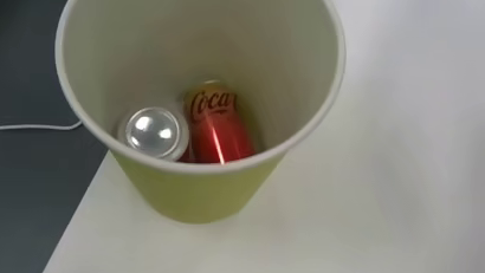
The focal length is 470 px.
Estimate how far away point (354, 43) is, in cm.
62.6
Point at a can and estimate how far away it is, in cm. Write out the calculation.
Location: (215, 127)
Endpoints: (191, 131), (239, 115)
Span in the image = sqrt((239 - 191)**2 + (131 - 115)**2) = 51 px
True span ~ 5.6 cm
Depth = focal length * true span / span in the image = 470 * 5.6 / 51 = 51.6 cm
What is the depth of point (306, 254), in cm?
51.7
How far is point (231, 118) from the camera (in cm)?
49.5
